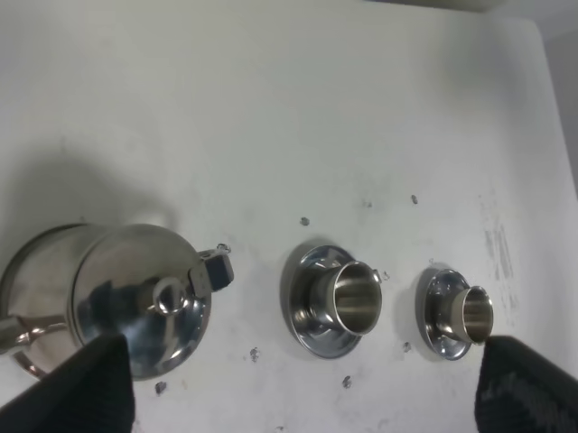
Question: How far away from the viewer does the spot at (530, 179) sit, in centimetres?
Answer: 77.5cm

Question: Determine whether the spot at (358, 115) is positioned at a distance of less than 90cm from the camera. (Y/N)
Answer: Y

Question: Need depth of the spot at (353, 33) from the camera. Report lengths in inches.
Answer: 21.4in

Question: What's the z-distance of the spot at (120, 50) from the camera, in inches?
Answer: 14.5in

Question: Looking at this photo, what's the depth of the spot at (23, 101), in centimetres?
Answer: 32.1cm

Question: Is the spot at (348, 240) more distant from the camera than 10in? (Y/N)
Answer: Y

